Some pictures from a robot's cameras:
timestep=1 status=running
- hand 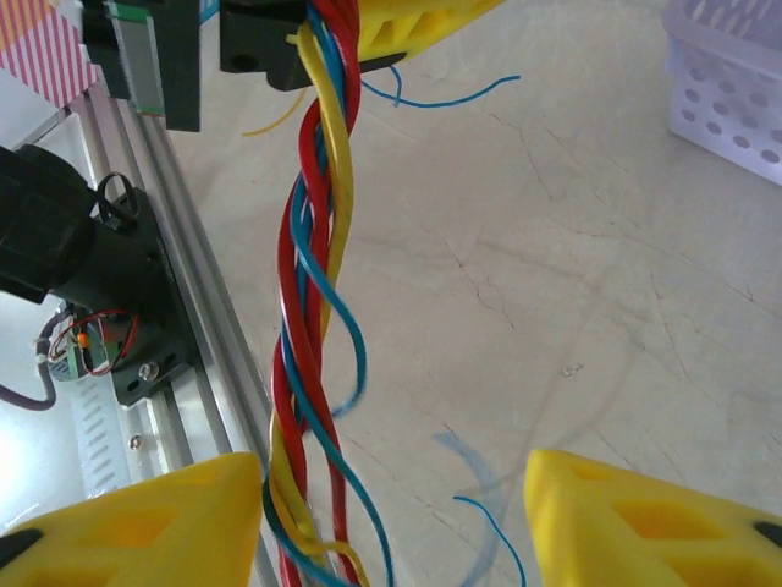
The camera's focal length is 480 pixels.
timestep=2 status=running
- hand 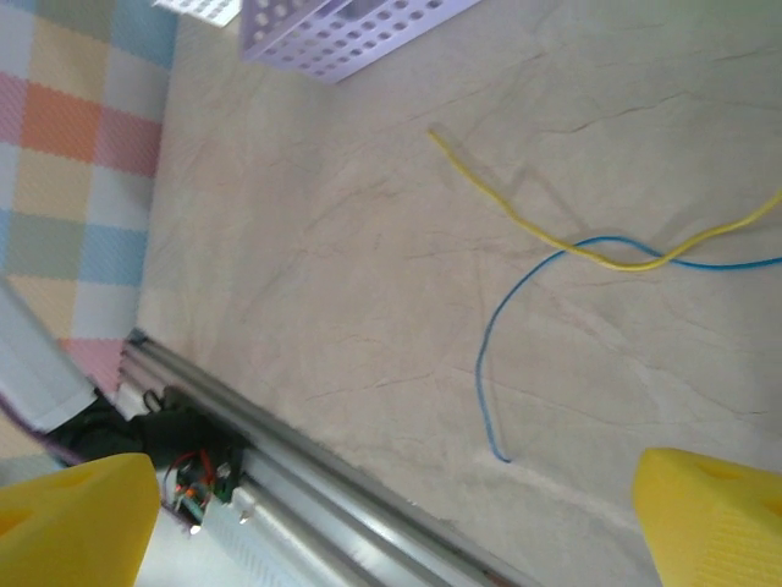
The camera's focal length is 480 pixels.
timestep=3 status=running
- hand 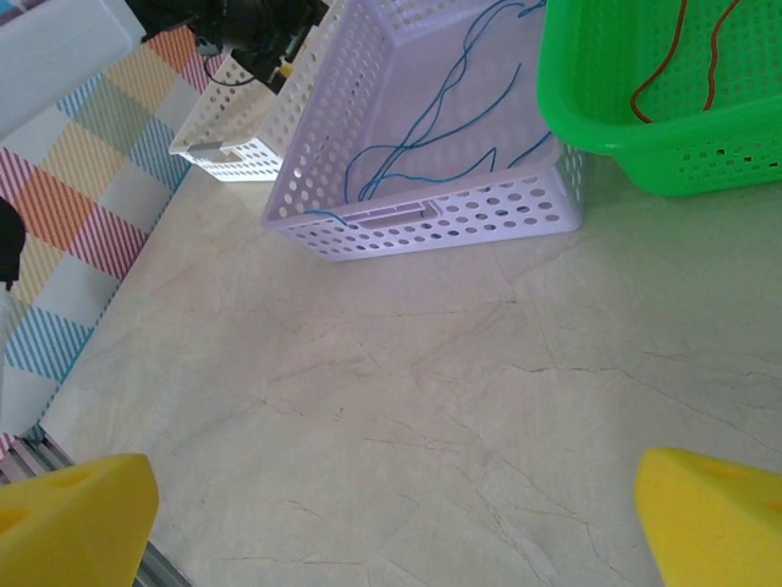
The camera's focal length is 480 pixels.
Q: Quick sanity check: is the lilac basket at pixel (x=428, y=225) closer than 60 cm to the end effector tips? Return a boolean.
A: true
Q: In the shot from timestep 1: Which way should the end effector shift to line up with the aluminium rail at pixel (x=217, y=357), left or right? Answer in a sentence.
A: The answer is left.
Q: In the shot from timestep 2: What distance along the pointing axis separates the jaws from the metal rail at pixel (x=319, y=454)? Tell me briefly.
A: Close to 21.7 cm.
